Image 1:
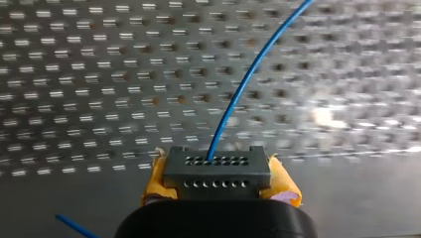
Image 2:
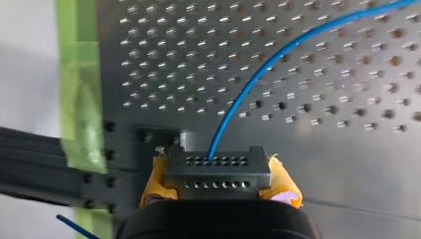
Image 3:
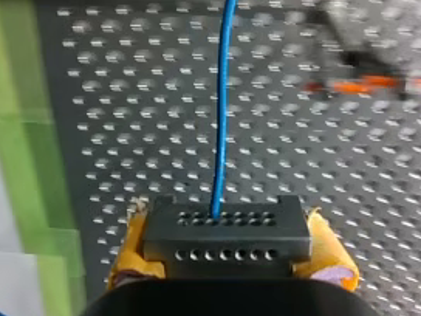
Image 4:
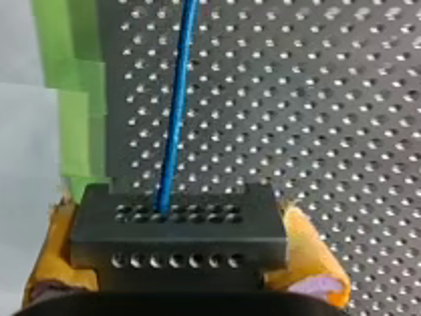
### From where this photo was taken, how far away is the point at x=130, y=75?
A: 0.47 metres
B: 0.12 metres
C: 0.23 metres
A

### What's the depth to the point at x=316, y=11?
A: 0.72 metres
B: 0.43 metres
B

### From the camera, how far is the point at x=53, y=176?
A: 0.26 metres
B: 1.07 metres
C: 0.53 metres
C

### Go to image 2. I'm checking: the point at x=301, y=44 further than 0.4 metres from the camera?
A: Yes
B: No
B

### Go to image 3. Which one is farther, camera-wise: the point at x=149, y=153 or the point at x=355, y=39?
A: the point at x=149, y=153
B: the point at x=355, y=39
A

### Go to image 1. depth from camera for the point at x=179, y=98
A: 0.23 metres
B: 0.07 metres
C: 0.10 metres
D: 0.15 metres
A

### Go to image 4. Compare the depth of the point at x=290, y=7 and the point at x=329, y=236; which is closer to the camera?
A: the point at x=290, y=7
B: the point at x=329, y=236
A

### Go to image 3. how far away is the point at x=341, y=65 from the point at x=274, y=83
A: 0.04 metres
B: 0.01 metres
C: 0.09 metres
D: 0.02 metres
A

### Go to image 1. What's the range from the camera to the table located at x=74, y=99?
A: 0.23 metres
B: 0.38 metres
A

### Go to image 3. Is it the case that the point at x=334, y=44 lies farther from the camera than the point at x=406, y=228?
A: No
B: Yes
A

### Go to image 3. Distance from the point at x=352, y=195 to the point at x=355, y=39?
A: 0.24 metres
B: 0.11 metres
B

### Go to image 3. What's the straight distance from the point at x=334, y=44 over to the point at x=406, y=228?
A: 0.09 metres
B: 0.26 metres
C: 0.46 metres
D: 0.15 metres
D

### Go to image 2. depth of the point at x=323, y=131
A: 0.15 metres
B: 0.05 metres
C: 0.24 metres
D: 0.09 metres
C

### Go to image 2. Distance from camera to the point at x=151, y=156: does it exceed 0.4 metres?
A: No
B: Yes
A

